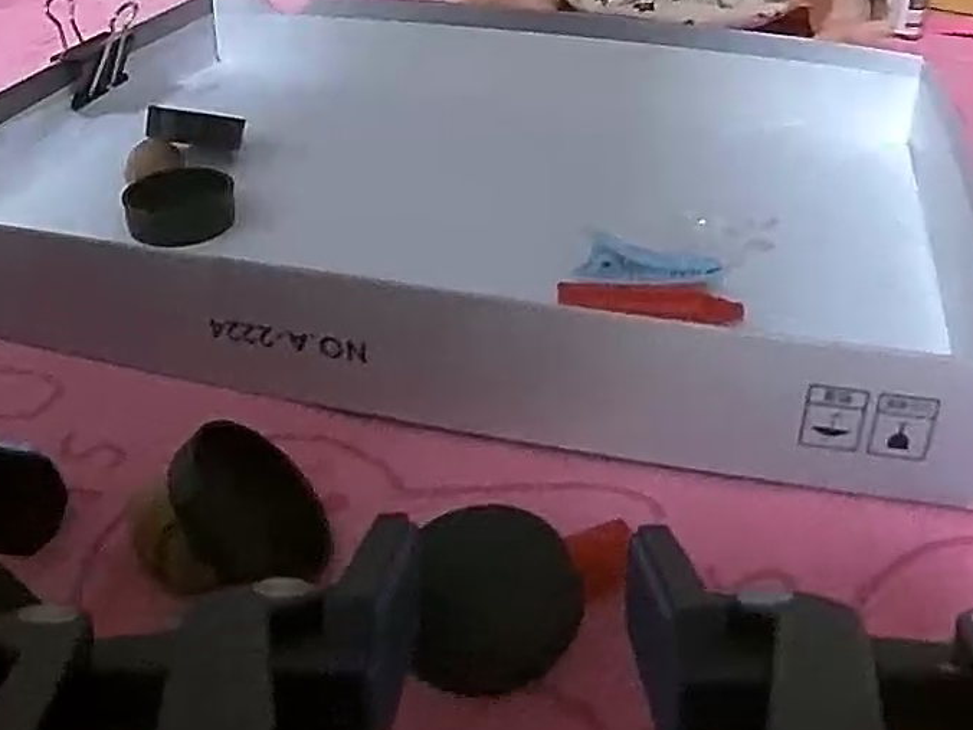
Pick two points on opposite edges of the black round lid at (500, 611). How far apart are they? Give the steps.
Physical span ≈ 3.0 cm
Edges: (496, 697), (507, 506)
Span in the image = √((507 - 496)² + (697 - 506)²) = 191 px
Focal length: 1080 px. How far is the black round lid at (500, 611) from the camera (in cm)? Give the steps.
Distance from the camera = focal length · physical span / span in the image = 1080 · 3.0 / 191 = 17.0 cm
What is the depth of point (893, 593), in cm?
18.8
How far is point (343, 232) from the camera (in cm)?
31.0
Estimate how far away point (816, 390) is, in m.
0.20
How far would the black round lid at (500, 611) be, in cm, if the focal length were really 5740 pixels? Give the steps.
Distance from the camera = focal length · physical span / span in the image = 5740 · 3.0 / 191 = 90.2 cm
